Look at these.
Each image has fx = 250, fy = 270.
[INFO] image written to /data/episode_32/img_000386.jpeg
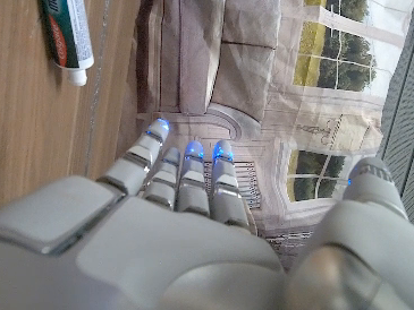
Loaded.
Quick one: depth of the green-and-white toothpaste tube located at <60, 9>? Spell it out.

Twenty-three centimetres.

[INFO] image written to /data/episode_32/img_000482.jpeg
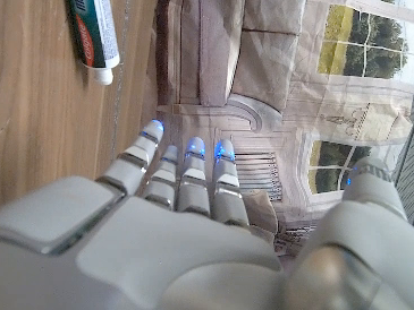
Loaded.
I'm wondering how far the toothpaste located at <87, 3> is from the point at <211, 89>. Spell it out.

Forty-four centimetres.

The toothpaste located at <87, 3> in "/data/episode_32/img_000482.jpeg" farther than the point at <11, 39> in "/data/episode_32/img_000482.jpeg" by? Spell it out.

Six centimetres.

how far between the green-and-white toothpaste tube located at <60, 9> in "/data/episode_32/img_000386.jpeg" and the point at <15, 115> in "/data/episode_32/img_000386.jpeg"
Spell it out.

Ten centimetres.

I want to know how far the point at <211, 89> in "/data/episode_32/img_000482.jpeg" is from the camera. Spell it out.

Sixty-five centimetres.

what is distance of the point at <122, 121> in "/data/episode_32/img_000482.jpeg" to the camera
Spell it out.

Fifty centimetres.

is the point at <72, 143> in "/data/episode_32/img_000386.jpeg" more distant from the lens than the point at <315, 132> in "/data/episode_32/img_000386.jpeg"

No.

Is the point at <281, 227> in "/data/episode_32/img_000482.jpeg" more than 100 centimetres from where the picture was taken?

No.

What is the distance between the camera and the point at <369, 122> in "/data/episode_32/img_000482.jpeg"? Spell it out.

Seventy centimetres.

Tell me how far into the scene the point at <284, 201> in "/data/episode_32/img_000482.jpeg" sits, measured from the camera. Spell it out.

Seventy-three centimetres.

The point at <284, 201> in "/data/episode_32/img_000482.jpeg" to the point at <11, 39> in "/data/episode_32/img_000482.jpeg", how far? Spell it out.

Sixty-nine centimetres.

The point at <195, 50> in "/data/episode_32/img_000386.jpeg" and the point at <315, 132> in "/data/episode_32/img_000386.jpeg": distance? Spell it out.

Forty-one centimetres.

